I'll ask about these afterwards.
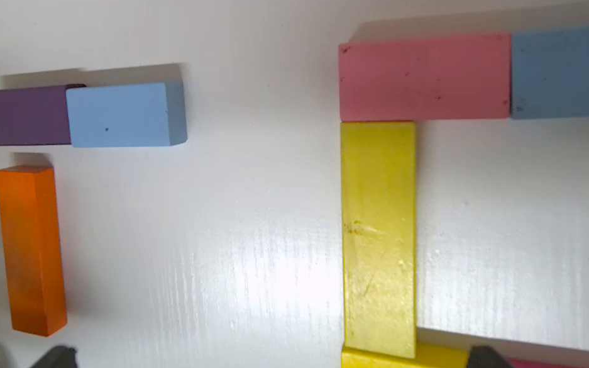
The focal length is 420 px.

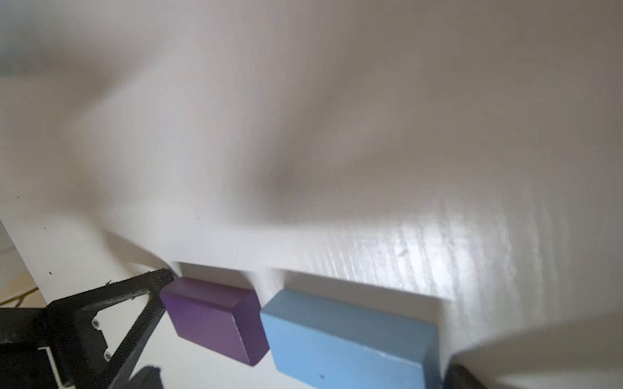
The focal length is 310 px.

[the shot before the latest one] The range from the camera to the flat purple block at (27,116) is 21.1 cm.
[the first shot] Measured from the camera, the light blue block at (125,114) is 19.5 cm away.
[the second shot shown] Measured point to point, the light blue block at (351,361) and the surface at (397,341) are 1.5 cm apart.
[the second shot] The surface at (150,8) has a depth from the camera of 10.7 cm.
